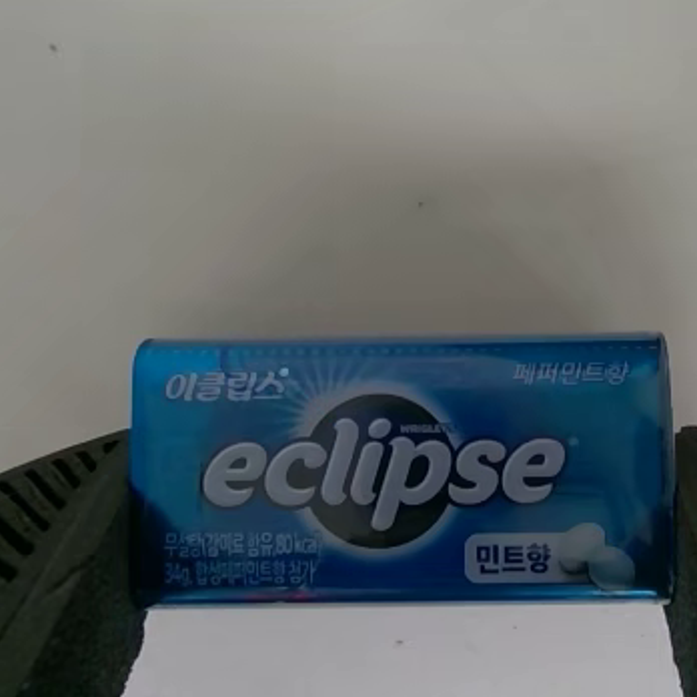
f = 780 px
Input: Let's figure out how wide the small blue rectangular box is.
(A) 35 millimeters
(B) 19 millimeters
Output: A
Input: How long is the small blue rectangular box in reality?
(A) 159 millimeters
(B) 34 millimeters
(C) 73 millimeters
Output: C
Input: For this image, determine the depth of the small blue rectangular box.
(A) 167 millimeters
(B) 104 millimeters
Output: B
